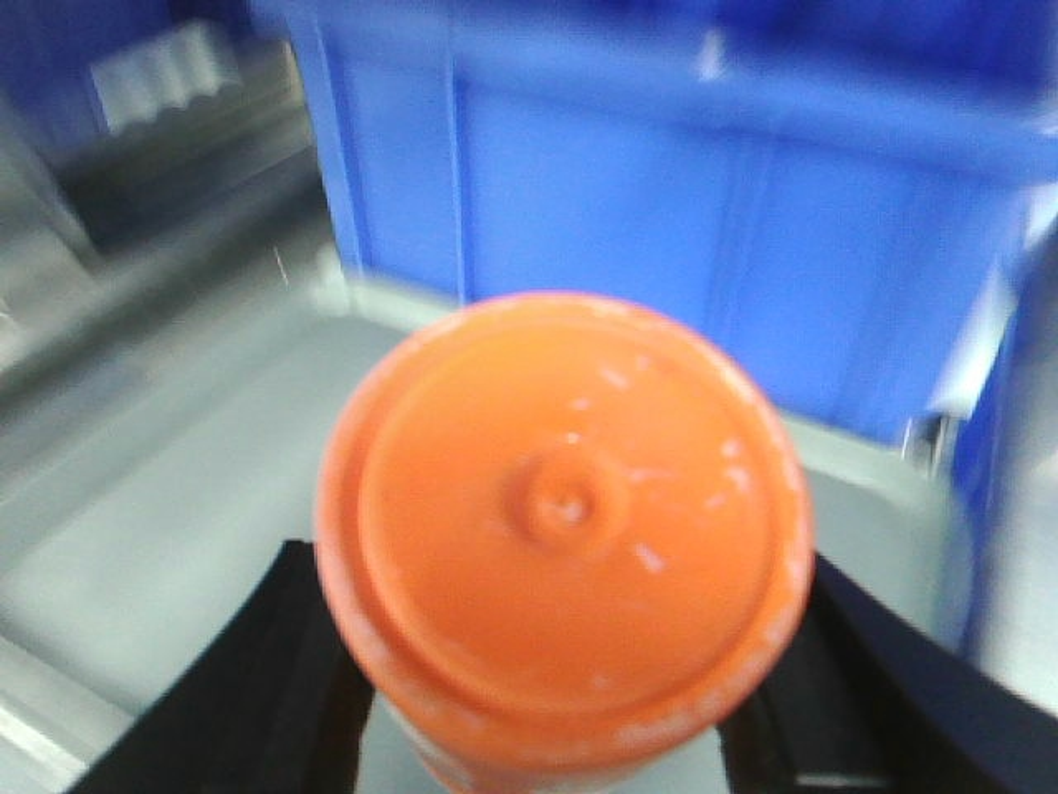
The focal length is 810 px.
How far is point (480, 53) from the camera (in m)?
0.34
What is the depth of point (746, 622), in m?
0.08
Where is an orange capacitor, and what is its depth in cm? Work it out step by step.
Location: (561, 531)
Endpoints: (426, 327), (698, 736)
Size in the image = √((698 - 426)² + (736 - 327)²) = 491 px
True size ≈ 5.0 cm
Distance = focal length × true size / size in the image = 810 × 5.0 / 491 = 8.2 cm
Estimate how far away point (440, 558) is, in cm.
7.9
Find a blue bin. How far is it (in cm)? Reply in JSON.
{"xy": [693, 232], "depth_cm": 35.7}
